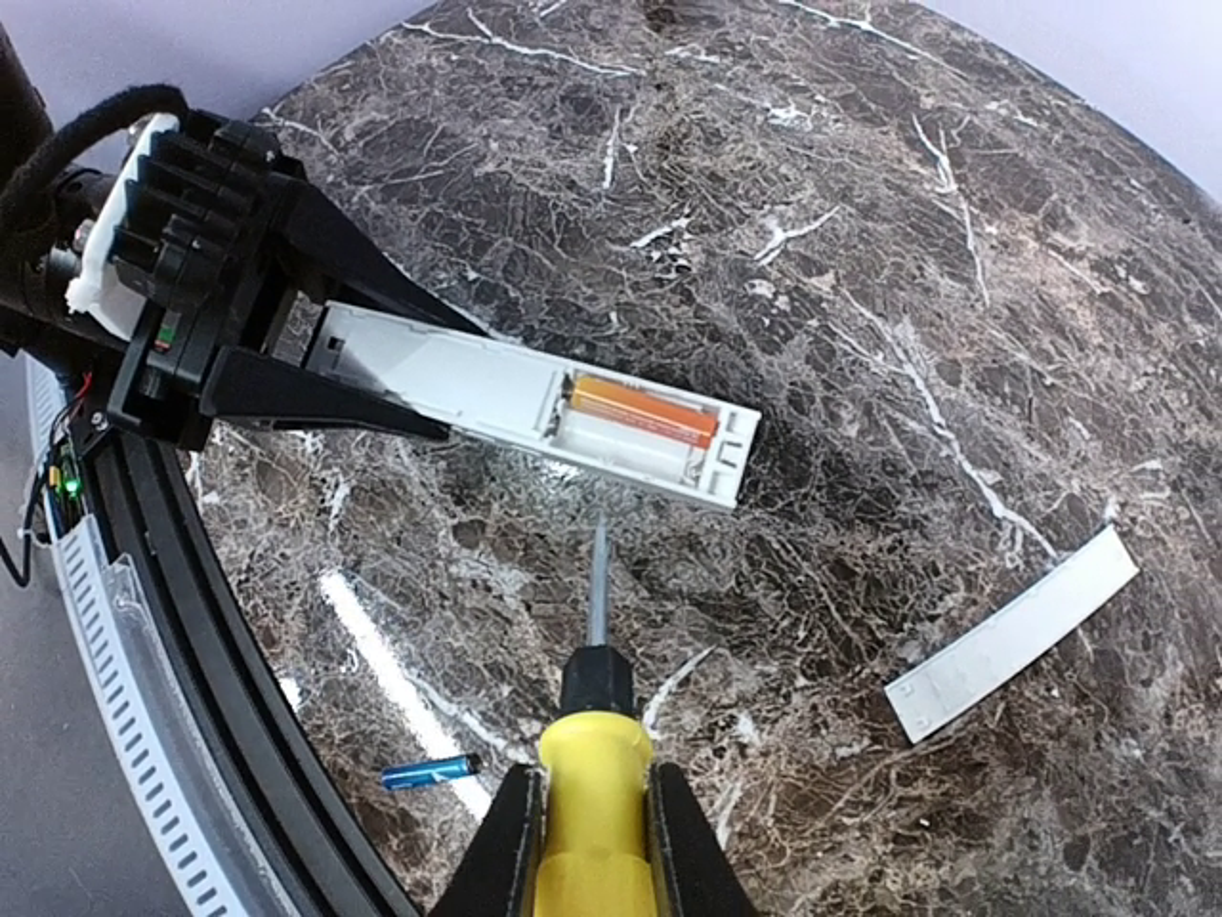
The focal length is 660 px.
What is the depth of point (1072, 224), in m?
0.329
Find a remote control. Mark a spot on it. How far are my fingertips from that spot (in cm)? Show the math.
Where the fingertips would meet: pixel (595, 792), depth ≈ 9.4 cm
Remote control: pixel (516, 392), depth ≈ 19.4 cm
Ahead = object depth − fingertip depth = 19.4 − 9.4 = 10.0 cm
Right of the fingertips ≈ -2.3 cm
Down from the fingertips ≈ -7.2 cm
Distance = √(ahead² + right² + down²) = √(10.0² + (-2.3)² + (-7.2)²) = 12.5 cm
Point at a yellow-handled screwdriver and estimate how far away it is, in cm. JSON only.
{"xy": [589, 755], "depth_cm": 9.3}
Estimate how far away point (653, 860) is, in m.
0.068
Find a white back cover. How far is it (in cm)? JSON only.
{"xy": [1012, 635], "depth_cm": 24.7}
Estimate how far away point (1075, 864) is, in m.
0.201
